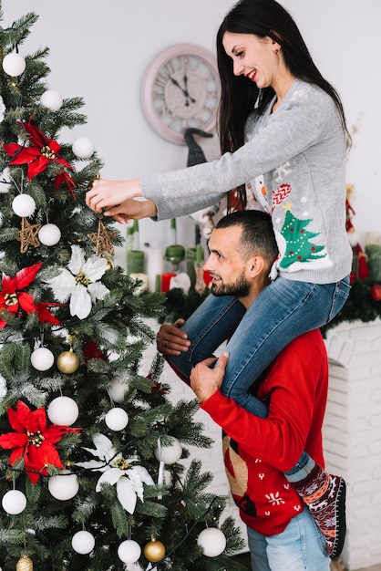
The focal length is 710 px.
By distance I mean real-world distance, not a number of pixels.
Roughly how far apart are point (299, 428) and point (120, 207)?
2.29ft

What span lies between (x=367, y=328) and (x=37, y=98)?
7.48 ft

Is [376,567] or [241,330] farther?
[376,567]

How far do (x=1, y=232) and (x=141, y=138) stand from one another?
1.66m

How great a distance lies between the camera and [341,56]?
3.51 m

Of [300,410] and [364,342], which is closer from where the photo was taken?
[300,410]

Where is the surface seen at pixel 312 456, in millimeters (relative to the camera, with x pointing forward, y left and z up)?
(1955, -336, -471)

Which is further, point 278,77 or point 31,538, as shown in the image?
point 278,77

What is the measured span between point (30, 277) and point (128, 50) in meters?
1.81

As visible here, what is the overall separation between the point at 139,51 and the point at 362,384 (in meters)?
1.86

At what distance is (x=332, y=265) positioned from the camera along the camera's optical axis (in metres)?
1.80

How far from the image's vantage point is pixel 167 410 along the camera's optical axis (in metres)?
1.60

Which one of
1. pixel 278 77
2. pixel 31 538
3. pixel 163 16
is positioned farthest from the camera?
pixel 163 16

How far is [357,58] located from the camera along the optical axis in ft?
11.7

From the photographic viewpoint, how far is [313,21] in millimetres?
3436

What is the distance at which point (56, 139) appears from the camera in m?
1.62

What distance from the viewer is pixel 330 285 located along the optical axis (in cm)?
181

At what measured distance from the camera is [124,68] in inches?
119

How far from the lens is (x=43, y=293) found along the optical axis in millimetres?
1546

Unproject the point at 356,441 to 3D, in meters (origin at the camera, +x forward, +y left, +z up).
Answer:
(3.46, -0.81, -0.76)

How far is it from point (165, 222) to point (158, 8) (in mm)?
919

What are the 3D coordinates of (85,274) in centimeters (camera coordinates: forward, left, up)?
(156, 23, 3)

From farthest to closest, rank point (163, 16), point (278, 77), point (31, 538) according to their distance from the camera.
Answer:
point (163, 16), point (278, 77), point (31, 538)
